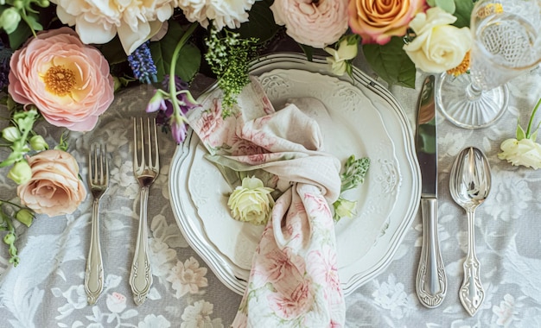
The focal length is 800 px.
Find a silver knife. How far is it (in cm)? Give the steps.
Pixel: (429, 201)
Opposite edges: (426, 78), (431, 306)
Apparent size = sqrt((431 - 426)^2 + (306 - 78)^2) = 228 px
Physical size ≈ 24.0 cm
Distance = focal length * physical size / apparent size = 800 * 24.0 / 228 = 84.2 cm
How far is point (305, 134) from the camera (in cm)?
82.1
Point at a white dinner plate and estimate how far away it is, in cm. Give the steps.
Pixel: (342, 140)
Opposite edges: (180, 226), (411, 138)
Apparent size = sqrt((411 - 180)^2 + (226 - 138)^2) = 247 px
Physical size ≈ 25.9 cm
Distance = focal length * physical size / apparent size = 800 * 25.9 / 247 = 83.9 cm
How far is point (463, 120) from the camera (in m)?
0.880
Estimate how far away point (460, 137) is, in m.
0.878
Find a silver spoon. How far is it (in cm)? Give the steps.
Pixel: (470, 198)
Opposite edges: (470, 147), (472, 314)
Apparent size = sqrt((472 - 470)^2 + (314 - 147)^2) = 167 px
Physical size ≈ 17.9 cm
Distance = focal length * physical size / apparent size = 800 * 17.9 / 167 = 85.7 cm
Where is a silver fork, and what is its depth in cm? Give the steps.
Pixel: (145, 182)
Opposite edges: (138, 305), (147, 118)
Apparent size = sqrt((147 - 138)^2 + (305 - 118)^2) = 187 px
Physical size ≈ 19.5 cm
Distance = focal length * physical size / apparent size = 800 * 19.5 / 187 = 83.4 cm
